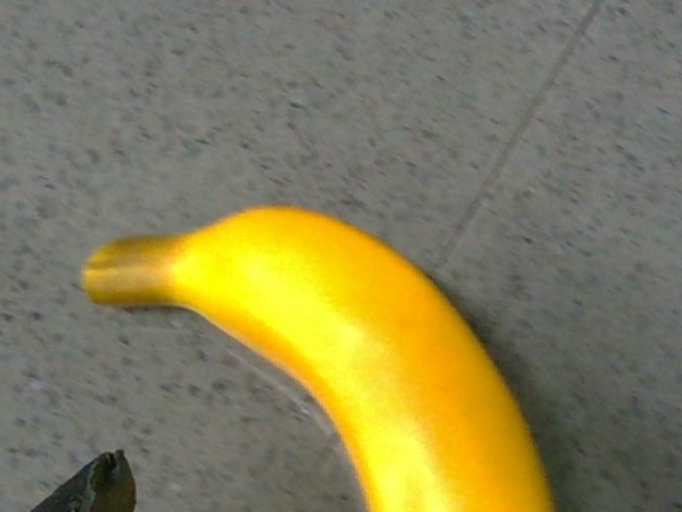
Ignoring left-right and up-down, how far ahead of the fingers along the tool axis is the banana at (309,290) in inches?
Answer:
2.1 inches.
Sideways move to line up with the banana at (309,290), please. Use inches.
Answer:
0.6 inches left.
